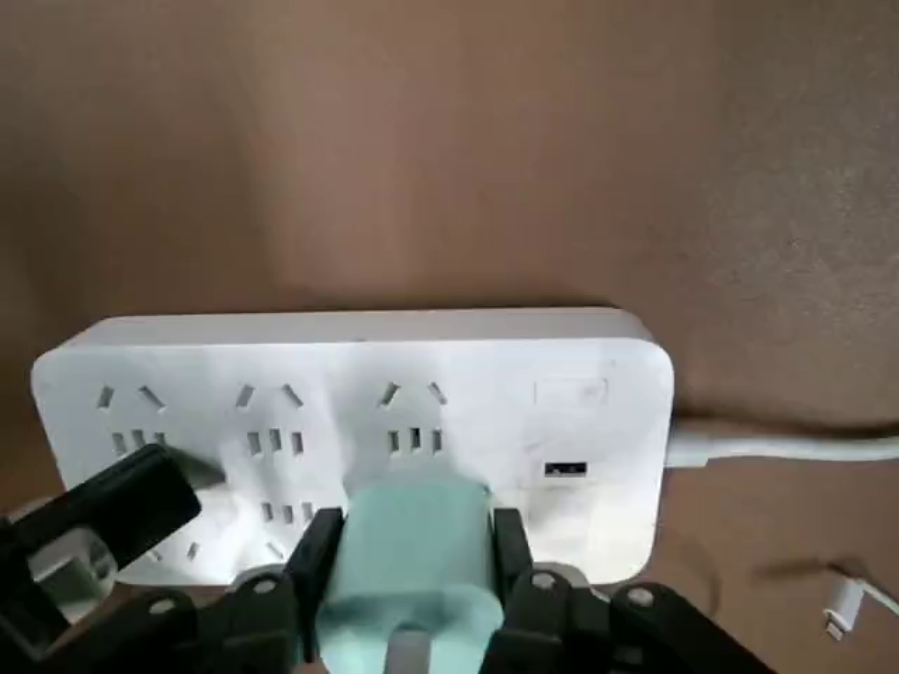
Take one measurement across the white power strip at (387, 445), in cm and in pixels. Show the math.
Actual span ≈ 18.0 cm
Opposite edges: (52, 447), (665, 445)
Span in the image = √((665 − 52)² + (447 − 445)²) = 613 px
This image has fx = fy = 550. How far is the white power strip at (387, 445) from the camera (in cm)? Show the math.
Depth = focal length × actual span / span in the image = 550 × 18.0 / 613 = 16.2 cm
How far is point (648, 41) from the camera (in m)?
0.145
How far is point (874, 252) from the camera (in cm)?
16.5
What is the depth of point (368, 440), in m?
0.156
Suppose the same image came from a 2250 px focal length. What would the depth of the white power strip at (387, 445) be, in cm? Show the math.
Depth = focal length × actual span / span in the image = 2250 × 18.0 / 613 = 66.1 cm
